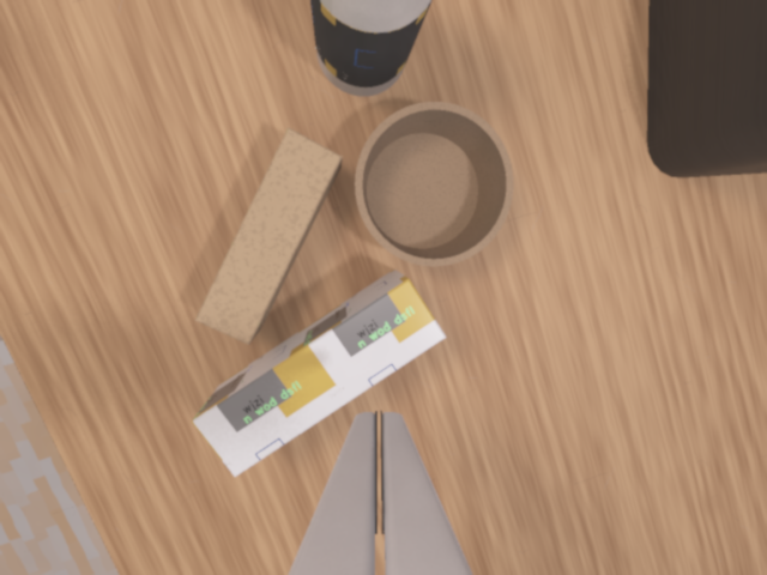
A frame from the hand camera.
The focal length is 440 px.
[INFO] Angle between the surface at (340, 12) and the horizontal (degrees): 90 deg
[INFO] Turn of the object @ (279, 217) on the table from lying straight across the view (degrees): 63 deg
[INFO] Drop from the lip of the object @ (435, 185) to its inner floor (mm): 31 millimeters
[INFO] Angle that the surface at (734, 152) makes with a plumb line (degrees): 0 deg
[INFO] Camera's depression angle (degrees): 81 deg
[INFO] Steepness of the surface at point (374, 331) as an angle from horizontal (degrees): 0 deg
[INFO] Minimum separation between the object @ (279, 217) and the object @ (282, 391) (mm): 13 millimeters
